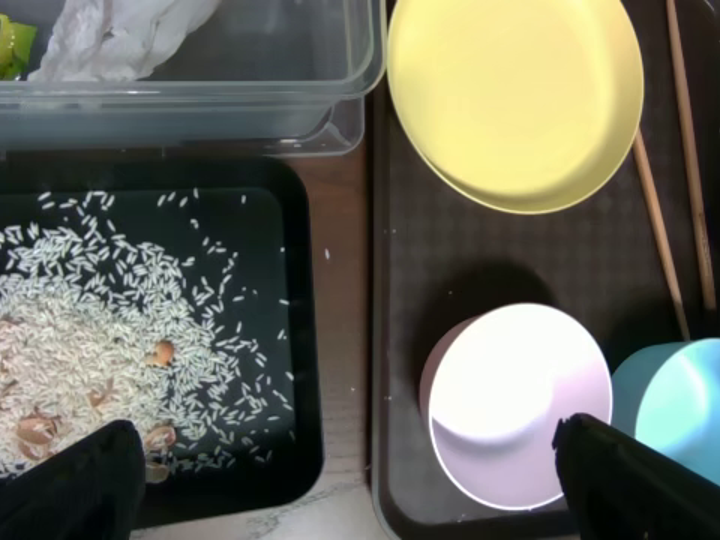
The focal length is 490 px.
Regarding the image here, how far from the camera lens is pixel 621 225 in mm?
358

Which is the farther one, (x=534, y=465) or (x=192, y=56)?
(x=534, y=465)

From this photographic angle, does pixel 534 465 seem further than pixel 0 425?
Yes

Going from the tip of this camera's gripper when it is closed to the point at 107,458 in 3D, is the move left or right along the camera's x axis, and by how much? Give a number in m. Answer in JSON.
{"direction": "left", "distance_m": 0.041}

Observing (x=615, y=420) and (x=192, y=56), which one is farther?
(x=615, y=420)

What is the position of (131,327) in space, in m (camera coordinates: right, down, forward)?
(-0.130, 0.033, 0.272)

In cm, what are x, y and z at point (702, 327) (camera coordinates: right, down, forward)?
(26.0, 4.4, 37.4)

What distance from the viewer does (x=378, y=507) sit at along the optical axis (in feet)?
0.996

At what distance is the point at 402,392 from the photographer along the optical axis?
314 millimetres

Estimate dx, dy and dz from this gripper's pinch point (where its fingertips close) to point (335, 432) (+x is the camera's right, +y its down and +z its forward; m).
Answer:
(-0.012, 0.068, 0.208)

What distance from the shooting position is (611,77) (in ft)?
1.136

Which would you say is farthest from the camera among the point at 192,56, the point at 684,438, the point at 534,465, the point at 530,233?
the point at 684,438

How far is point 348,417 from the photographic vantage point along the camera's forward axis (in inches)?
12.03

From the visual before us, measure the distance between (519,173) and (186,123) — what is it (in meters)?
0.216

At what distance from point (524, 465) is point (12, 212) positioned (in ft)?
1.106

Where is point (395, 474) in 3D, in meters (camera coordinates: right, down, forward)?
(0.022, 0.131, 0.312)

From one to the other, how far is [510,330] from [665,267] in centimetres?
14.6

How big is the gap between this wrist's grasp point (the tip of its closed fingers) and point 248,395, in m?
0.208

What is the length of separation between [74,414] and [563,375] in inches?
11.58

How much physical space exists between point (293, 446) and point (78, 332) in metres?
0.140

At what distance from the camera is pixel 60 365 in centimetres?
26.2

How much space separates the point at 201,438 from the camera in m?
0.281

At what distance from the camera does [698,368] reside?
0.350 metres

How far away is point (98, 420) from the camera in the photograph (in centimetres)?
26.6

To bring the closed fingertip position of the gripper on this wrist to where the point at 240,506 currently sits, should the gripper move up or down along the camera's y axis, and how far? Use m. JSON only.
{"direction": "down", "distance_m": 0.101}

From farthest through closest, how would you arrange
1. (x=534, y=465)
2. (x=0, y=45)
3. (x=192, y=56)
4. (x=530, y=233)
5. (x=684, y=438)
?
(x=684, y=438) > (x=530, y=233) > (x=534, y=465) > (x=192, y=56) > (x=0, y=45)

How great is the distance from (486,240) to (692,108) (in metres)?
0.202
